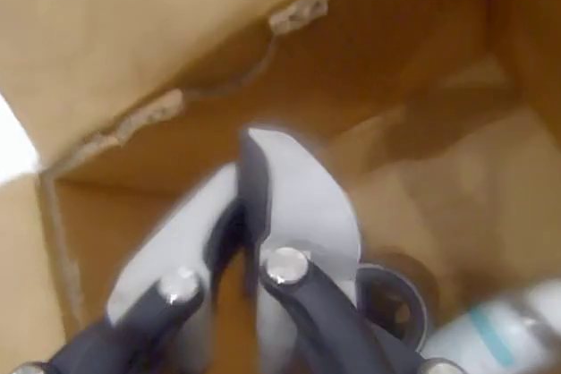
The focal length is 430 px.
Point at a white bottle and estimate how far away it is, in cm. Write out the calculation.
Pixel: (513, 335)
Edges: (516, 293), (546, 367)
Apparent size = sqrt((546 - 516)**2 + (367 - 293)**2) = 80 px
Actual size ~ 3.7 cm
Distance from the camera = focal length * actual size / apparent size = 430 * 3.7 / 80 = 19.9 cm
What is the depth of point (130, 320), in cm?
8.1
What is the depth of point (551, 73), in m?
0.179
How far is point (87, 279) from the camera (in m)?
0.206
